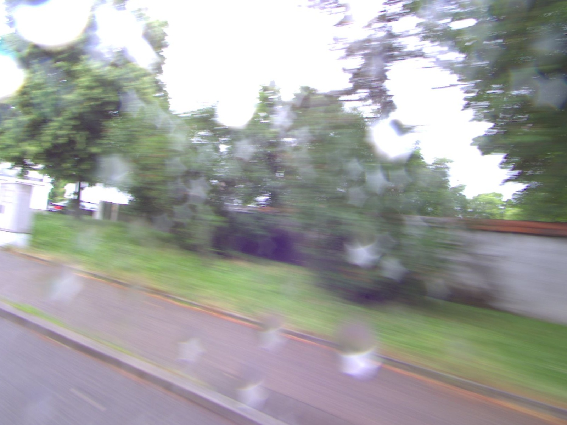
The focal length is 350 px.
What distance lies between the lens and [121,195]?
9.62 metres

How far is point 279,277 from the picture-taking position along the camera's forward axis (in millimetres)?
7041

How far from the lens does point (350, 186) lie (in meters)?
5.48

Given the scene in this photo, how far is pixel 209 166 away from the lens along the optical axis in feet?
26.6

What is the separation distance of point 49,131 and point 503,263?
12.1 m

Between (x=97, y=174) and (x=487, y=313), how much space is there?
442 inches

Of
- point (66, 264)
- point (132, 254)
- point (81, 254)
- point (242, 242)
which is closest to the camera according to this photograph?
point (66, 264)

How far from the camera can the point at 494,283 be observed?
7218 millimetres

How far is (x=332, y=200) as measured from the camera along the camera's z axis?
6.54 metres

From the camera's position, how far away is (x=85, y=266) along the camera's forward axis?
678 centimetres

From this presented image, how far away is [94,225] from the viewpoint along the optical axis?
12.8 meters

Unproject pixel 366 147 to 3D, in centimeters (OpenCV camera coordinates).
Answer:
(164, -124, 701)

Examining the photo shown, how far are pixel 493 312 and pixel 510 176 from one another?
211 inches

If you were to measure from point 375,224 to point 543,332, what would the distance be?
9.69 ft

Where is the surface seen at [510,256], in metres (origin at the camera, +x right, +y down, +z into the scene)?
(4.54, 0.85, 7.12)

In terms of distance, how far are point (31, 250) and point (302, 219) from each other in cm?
614

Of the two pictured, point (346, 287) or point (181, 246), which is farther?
point (181, 246)

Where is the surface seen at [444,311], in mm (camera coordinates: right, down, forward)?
(2855, 1686, 6233)

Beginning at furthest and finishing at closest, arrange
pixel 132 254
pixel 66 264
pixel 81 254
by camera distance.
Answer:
pixel 132 254
pixel 81 254
pixel 66 264

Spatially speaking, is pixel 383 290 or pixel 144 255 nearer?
pixel 383 290

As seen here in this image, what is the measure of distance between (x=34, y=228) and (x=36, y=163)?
262 cm

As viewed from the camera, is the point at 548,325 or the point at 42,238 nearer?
the point at 548,325

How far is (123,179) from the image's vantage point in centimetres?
858
